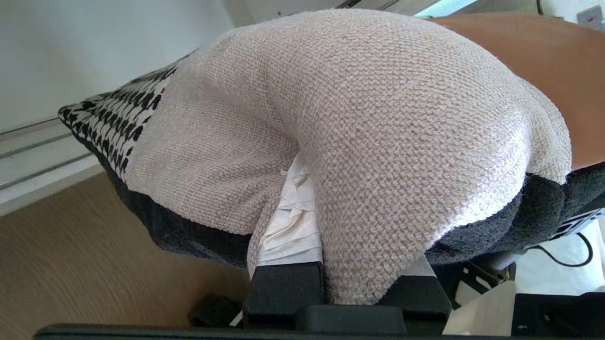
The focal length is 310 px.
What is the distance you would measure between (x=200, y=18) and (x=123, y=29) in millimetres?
174

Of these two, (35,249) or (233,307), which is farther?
(233,307)

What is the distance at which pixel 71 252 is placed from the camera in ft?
1.75

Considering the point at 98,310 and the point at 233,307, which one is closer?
the point at 98,310

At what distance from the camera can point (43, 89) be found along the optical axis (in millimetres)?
416

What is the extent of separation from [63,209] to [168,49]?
35.0 cm

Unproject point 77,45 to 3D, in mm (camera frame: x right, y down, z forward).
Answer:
(-346, -196, 458)

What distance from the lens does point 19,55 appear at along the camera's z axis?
1.304ft

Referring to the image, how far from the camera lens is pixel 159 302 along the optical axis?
616 millimetres

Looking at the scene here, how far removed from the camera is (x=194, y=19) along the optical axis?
63.4cm

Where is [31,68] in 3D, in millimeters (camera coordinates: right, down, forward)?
(-369, -142, 407)

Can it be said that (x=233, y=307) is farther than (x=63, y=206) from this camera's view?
Yes

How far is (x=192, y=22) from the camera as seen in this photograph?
630 millimetres

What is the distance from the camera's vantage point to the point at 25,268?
1.604 ft

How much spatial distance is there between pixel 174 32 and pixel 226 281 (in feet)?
1.83

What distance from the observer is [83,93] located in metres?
0.47

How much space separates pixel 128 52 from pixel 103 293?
0.44 metres

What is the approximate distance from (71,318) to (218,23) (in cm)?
63.4

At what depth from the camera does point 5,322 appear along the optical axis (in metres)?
0.46

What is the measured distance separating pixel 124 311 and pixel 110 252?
4.52 inches

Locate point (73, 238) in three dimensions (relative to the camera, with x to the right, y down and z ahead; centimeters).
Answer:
(-41.6, 11.5, 54.1)
